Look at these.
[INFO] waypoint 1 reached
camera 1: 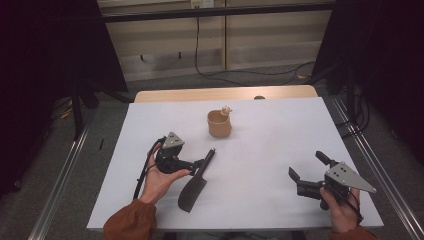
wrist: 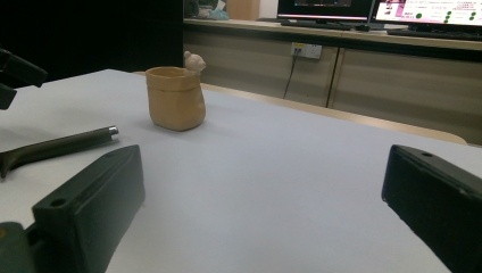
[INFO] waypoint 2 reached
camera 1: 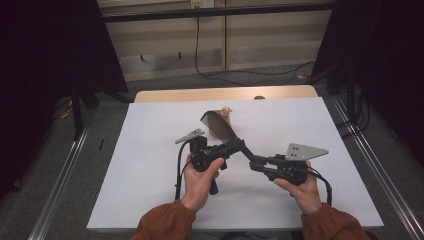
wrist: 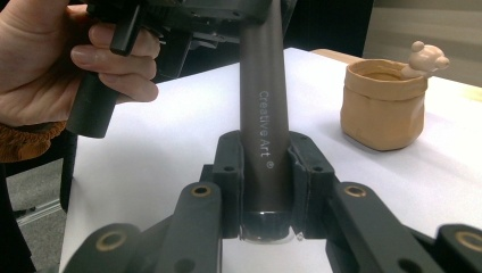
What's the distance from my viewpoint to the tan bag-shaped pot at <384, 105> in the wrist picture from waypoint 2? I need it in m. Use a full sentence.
Looking through the camera, the tan bag-shaped pot at <384, 105> in the wrist picture from waypoint 2 is about 0.239 m away.
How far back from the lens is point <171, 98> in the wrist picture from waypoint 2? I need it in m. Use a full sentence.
Seen from the camera, point <171, 98> in the wrist picture from waypoint 2 lies at a depth of 0.454 m.
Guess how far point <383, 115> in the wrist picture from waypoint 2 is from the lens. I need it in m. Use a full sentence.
The camera sees point <383, 115> in the wrist picture from waypoint 2 at a depth of 0.243 m.
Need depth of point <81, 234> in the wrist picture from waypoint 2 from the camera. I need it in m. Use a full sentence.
The camera is separated from point <81, 234> in the wrist picture from waypoint 2 by 0.221 m.
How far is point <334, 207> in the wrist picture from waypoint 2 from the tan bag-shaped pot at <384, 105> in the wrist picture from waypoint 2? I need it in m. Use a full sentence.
The actual distance between point <334, 207> in the wrist picture from waypoint 2 and the tan bag-shaped pot at <384, 105> in the wrist picture from waypoint 2 is close to 0.211 m.
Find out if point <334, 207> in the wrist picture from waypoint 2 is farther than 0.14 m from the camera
No.
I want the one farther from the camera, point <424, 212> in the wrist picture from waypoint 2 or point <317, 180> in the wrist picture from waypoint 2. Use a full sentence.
For point <424, 212> in the wrist picture from waypoint 2 versus point <317, 180> in the wrist picture from waypoint 2, the deeper object is point <424, 212> in the wrist picture from waypoint 2.
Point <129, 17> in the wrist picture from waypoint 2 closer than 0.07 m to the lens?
No.
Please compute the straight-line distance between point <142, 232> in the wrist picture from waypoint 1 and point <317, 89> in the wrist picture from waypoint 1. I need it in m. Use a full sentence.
Point <142, 232> in the wrist picture from waypoint 1 and point <317, 89> in the wrist picture from waypoint 1 are 1.436 m apart.
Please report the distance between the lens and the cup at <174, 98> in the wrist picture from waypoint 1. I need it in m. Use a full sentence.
From the lens, the cup at <174, 98> in the wrist picture from waypoint 1 is about 0.334 m away.
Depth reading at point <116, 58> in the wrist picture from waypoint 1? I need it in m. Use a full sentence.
Seen from the camera, point <116, 58> in the wrist picture from waypoint 1 lies at a depth of 1.142 m.
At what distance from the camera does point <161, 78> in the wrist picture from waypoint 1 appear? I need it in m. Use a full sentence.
Point <161, 78> in the wrist picture from waypoint 1 sits 0.325 m from the camera.
